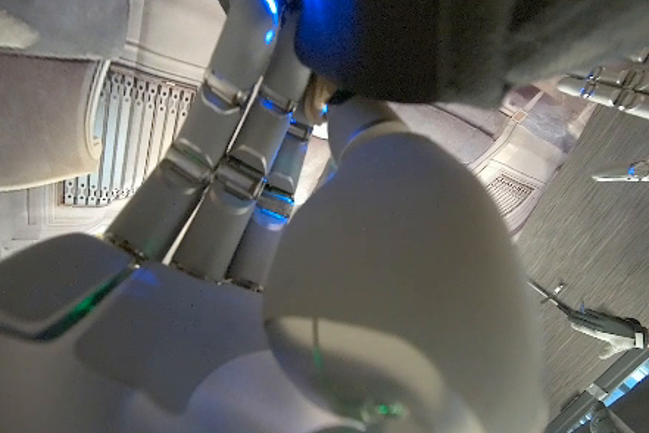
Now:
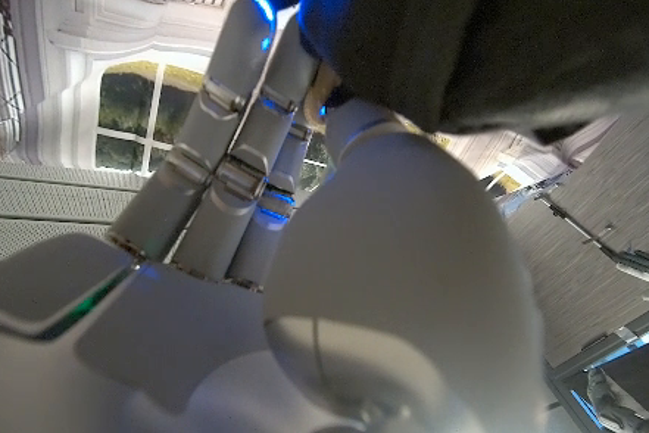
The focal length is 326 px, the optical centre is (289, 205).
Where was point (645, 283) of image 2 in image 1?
[599, 341]
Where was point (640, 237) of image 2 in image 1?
[589, 294]
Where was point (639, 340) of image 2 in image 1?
[609, 397]
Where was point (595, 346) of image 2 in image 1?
[572, 407]
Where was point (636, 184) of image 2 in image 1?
[576, 244]
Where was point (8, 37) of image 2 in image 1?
out of view
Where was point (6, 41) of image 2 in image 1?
out of view
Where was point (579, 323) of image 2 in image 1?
[552, 382]
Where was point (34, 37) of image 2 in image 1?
out of view
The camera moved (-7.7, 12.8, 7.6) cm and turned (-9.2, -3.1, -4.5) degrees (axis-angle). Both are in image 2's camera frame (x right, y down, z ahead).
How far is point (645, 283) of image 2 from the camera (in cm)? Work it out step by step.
Same point in image 1: (599, 341)
Lens distortion: small, but non-square pixels can throw off triangulation
Depth: about 148.3 cm
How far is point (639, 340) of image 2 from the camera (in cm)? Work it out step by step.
Same point in image 1: (609, 397)
Lens distortion: small, but non-square pixels can throw off triangulation
Depth: about 148.7 cm
